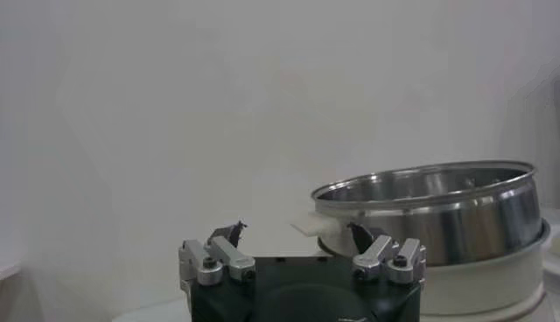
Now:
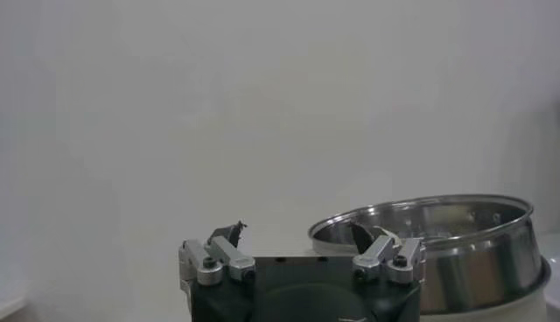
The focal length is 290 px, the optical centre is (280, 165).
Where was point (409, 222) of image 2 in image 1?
[410, 187]
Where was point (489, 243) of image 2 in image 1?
[491, 199]
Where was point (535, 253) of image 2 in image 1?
[534, 210]
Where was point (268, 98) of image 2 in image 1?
[268, 68]
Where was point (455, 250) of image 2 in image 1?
[456, 205]
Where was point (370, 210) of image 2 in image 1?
[372, 178]
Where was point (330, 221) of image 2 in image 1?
[332, 187]
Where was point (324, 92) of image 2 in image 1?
[324, 63]
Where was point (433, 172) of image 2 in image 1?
[432, 147]
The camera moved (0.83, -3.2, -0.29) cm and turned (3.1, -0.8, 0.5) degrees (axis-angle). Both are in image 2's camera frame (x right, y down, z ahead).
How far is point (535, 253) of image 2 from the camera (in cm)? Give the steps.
In image 1: (534, 210)
Lens distortion: small
Without the rotation = (534, 210) rotated by (-3.1, 0.8, -0.5) degrees = (544, 225)
Parallax in y = 225 - 253 = -28 px
Pixels from centre = 225 - 165 = 60 px
Depth = (focal length * move down - pixels from centre * move ahead) / parallax = (290 * (-3.2) - 60 * (-0.29)) / (-28) = (-928 - (-17.4)) / (-28) = -910.6 / (-28) = 32.5 cm
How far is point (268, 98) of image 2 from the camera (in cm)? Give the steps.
In image 1: (268, 68)
Lens distortion: small
Without the rotation = (268, 68) rotated by (-3.1, 0.8, -0.5) degrees = (271, 85)
Parallax in y = 85 - 98 = -13 px
Pixels from centre = 85 - 165 = -80 px
Depth = (focal length * move down - pixels from centre * move ahead) / parallax = (290 * (-3.2) - (-80) * (-0.29)) / (-13) = (-928 - 23.2) / (-13) = -951.2 / (-13) = 73.2 cm
